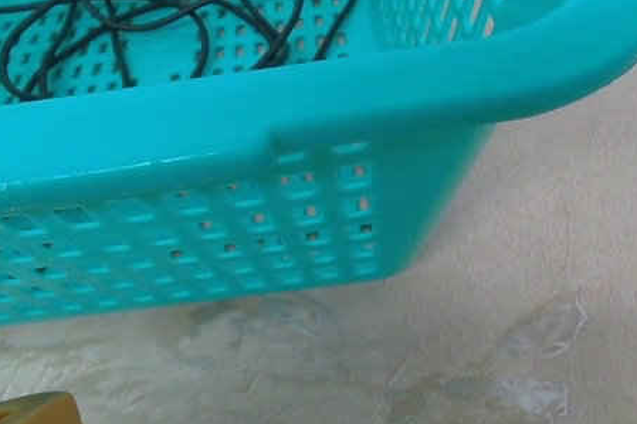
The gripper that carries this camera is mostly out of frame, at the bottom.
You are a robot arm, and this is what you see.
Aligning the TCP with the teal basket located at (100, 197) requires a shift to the left.
